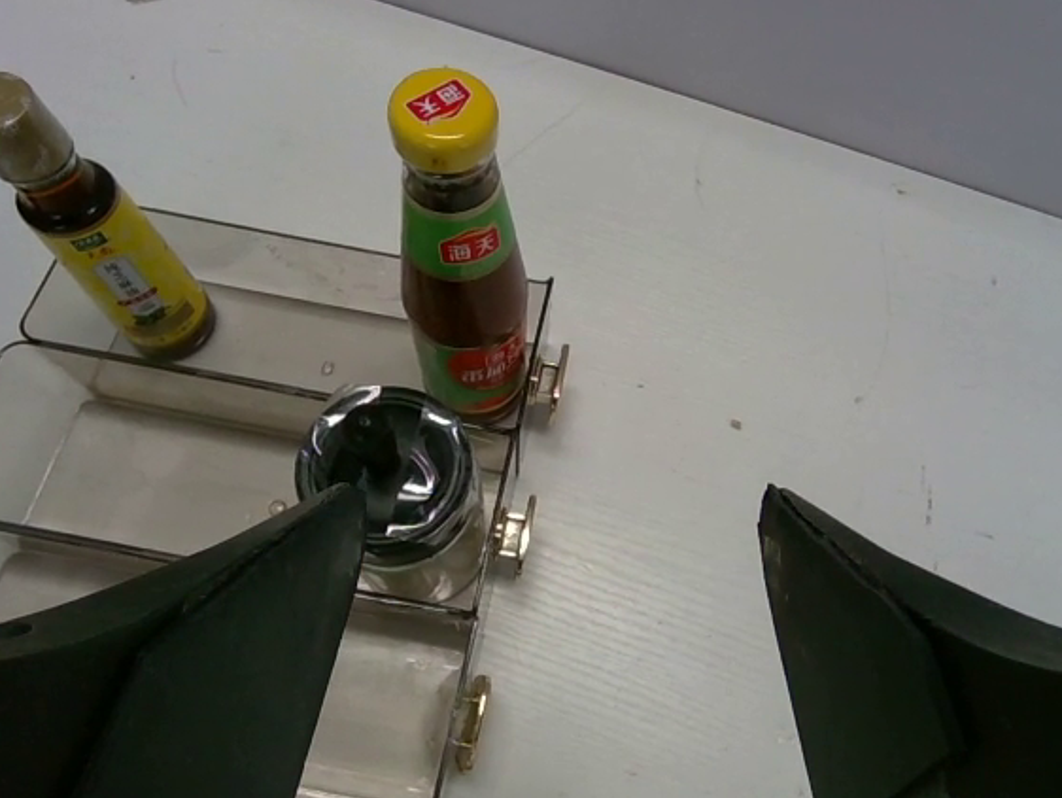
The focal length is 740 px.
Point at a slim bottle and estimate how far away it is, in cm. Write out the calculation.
Position in the image: (101, 224)
Opposite edges: (48, 248), (120, 186)
Span in the image = sqrt((120 - 48)**2 + (248 - 186)**2) = 95 px
True span ~ 3.7 cm
Distance from the camera = focal length * true span / span in the image = 740 * 3.7 / 95 = 28.8 cm
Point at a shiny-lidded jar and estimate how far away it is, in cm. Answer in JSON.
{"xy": [388, 498], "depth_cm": 25.2}
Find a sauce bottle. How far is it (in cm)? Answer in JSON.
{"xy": [460, 261], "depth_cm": 26.3}
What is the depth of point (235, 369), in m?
0.386
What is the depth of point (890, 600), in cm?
8.8
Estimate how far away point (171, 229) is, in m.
0.359
